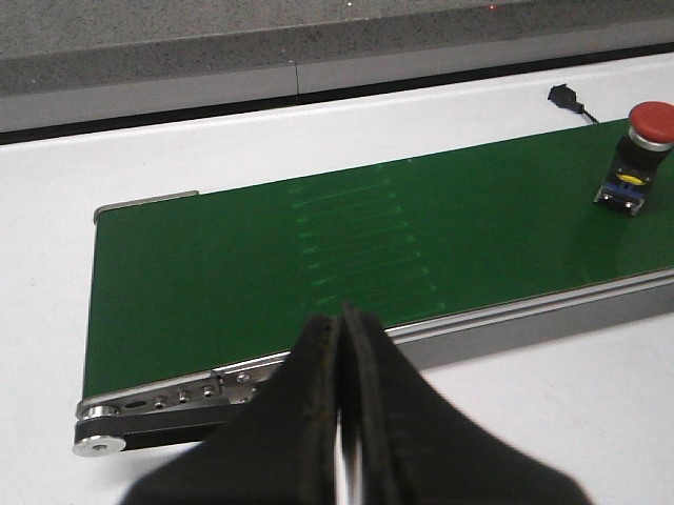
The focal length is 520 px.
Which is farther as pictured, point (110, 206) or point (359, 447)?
point (110, 206)

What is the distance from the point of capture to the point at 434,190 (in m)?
0.41

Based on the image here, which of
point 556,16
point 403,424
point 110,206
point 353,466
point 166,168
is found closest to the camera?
point 403,424

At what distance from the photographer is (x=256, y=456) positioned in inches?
2.40

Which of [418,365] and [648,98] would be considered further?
[648,98]

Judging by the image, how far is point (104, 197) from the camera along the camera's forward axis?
0.50 meters

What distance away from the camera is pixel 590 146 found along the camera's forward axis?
1.418 feet

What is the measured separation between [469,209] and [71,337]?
12.68 inches

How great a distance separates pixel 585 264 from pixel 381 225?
0.467ft

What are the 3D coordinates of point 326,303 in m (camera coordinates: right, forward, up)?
(-0.007, 0.342, -0.049)

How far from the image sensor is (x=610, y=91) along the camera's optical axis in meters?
0.60

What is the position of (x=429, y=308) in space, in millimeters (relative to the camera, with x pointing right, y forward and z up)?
(60, 338, -52)

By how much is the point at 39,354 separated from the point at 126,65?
0.29m

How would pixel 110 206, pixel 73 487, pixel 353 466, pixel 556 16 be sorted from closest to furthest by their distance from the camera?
pixel 353 466, pixel 73 487, pixel 110 206, pixel 556 16

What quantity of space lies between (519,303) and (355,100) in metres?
0.34

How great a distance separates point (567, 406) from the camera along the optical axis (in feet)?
1.20

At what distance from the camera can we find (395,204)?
0.40m

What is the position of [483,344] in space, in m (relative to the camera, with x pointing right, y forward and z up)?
(0.108, 0.383, -0.085)

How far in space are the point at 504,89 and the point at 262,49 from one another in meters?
0.28

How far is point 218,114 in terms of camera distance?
0.58 metres

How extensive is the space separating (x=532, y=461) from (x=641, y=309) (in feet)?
1.33

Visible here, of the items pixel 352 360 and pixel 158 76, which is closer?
pixel 352 360

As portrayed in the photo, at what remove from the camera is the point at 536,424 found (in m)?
0.36
